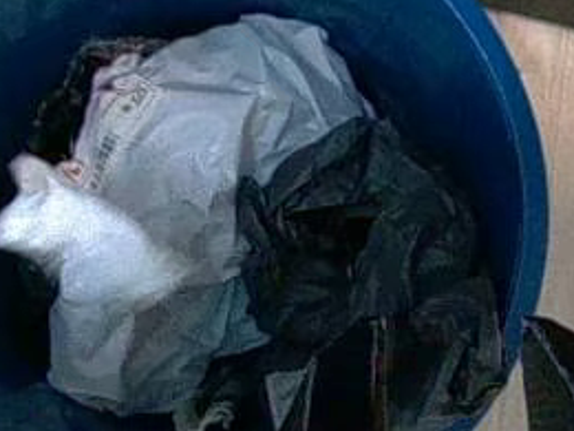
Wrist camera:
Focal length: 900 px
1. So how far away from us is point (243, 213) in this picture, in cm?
That's 45.9 cm.
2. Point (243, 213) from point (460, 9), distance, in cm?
About 15.0 cm.
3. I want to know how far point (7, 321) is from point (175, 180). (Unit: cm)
Around 10.9 cm, point to point.
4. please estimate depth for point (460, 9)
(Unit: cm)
About 38.6 cm from the camera.
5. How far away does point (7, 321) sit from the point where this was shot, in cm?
The depth is 46.2 cm.
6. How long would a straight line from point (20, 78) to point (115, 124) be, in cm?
Estimated: 5.0 cm.
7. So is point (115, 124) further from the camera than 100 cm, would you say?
no
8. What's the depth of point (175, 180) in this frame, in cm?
Maybe 45.8 cm.
